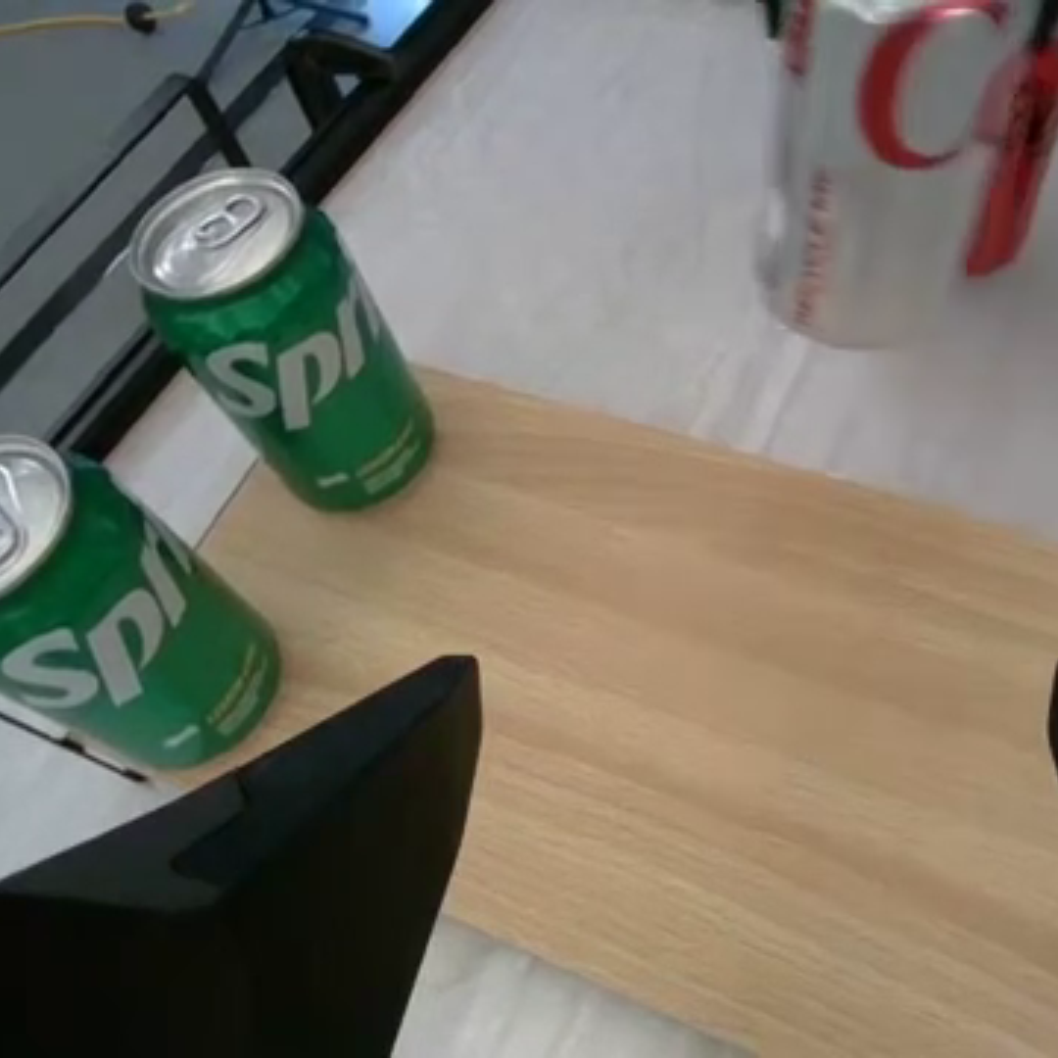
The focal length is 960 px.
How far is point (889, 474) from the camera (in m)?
0.43
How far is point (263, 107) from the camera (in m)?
0.60
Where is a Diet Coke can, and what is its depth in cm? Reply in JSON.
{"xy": [903, 72], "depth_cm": 24.2}
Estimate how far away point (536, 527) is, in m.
0.37
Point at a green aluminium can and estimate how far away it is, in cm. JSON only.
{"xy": [33, 577], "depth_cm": 24.1}
